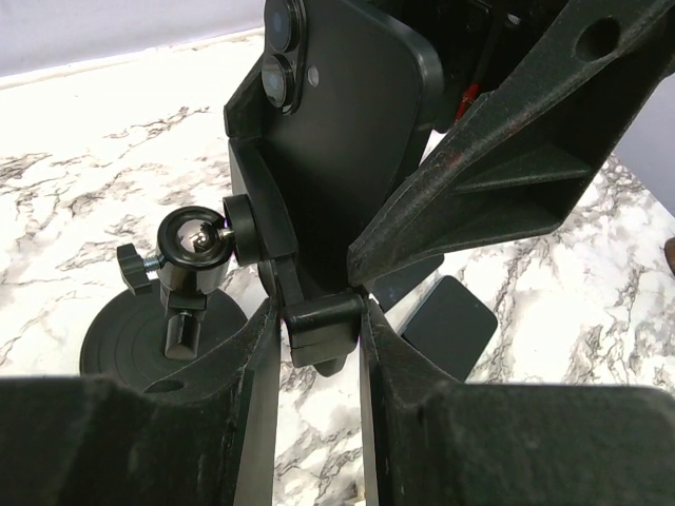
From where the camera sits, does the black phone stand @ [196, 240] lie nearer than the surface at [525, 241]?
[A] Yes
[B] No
A
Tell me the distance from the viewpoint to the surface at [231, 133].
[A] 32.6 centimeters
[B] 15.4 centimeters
B
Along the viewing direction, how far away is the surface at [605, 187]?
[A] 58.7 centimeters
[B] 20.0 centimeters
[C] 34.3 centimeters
A
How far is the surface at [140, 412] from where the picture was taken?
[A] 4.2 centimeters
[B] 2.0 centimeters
A
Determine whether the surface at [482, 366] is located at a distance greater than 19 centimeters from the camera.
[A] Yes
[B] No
A
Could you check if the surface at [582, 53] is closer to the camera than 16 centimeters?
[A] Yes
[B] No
A
